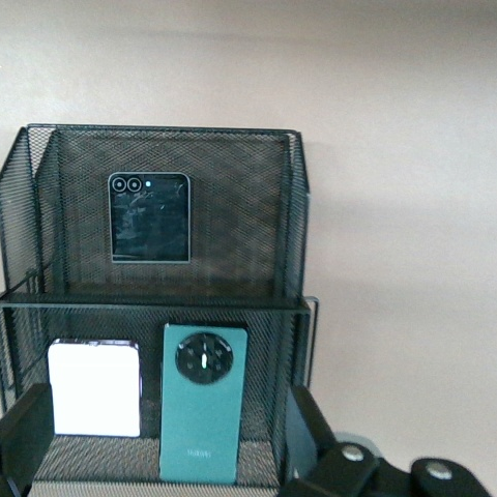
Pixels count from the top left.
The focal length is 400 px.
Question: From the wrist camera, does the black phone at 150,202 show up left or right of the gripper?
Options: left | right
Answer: left

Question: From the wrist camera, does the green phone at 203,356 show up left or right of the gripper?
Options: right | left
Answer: right

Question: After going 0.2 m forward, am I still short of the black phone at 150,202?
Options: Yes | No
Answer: Yes

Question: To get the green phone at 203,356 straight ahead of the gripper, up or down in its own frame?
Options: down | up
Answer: down

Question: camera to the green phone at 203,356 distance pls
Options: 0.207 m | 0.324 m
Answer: 0.324 m

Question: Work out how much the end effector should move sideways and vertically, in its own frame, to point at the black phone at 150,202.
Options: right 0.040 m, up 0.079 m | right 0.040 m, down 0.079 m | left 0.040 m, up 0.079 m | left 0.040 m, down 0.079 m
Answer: left 0.040 m, up 0.079 m

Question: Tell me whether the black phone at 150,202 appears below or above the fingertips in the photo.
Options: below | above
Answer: above

